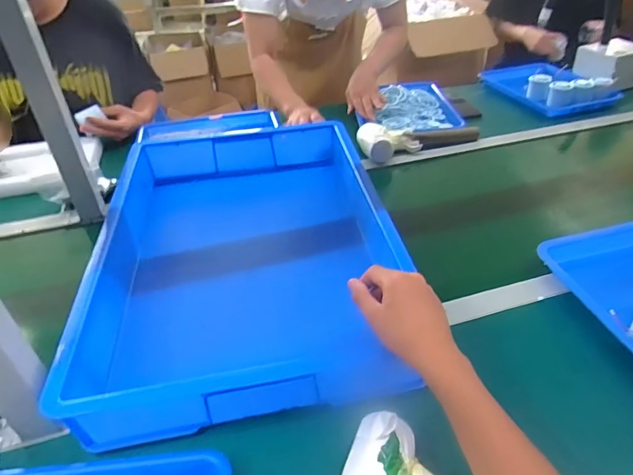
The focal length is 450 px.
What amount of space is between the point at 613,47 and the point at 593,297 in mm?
1162

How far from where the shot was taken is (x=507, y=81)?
51.63 inches

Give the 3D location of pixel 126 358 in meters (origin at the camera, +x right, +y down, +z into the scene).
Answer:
(-0.254, 0.162, 0.627)

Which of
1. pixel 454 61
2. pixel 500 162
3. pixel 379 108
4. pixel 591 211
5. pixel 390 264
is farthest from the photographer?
pixel 454 61

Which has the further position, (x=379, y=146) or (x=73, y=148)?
(x=379, y=146)

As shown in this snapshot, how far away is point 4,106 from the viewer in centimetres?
114.7

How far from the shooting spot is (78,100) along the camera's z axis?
3.854 feet

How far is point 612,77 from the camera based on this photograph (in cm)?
117.1

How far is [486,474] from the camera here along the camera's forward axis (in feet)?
1.231

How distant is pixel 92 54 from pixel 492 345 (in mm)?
1131

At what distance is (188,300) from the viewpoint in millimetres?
757

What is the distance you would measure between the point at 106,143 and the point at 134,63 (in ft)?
0.885

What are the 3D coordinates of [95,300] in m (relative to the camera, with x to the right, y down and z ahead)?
(-0.275, 0.079, 0.584)

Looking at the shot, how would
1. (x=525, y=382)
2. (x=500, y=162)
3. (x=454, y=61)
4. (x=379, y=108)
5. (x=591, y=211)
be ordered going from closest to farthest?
(x=525, y=382)
(x=591, y=211)
(x=500, y=162)
(x=379, y=108)
(x=454, y=61)

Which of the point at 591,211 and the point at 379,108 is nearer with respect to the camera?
the point at 591,211

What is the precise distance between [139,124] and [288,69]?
0.493 meters

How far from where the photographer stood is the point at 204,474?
459 millimetres

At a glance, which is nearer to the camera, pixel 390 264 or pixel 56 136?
pixel 390 264

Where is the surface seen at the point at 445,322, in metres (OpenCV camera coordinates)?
(0.131, 0.087, 0.454)

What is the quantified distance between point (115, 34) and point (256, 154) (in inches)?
21.40

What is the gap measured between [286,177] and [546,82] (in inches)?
30.76

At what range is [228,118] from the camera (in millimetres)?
1188

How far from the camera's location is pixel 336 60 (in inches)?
59.75
